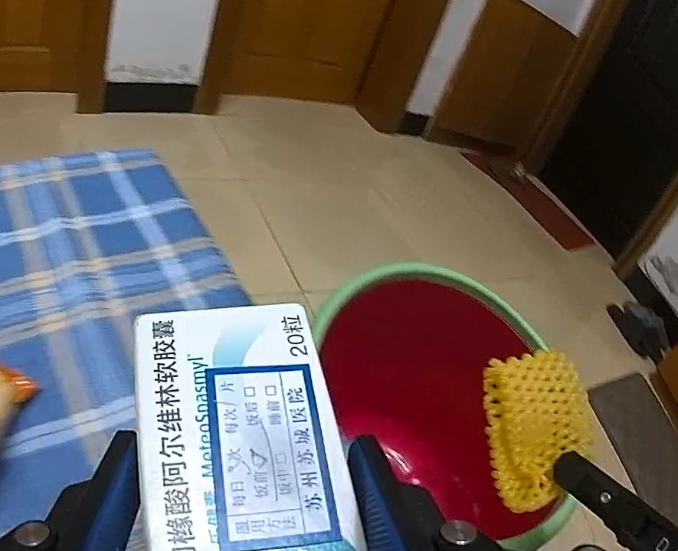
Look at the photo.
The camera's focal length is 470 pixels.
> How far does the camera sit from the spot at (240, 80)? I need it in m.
1.919
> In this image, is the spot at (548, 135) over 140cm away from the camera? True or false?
true
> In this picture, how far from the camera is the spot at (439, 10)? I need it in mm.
1805
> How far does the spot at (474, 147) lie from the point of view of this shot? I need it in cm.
250.8
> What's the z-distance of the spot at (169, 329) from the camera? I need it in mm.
121
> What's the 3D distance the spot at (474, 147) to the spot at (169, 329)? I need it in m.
2.628
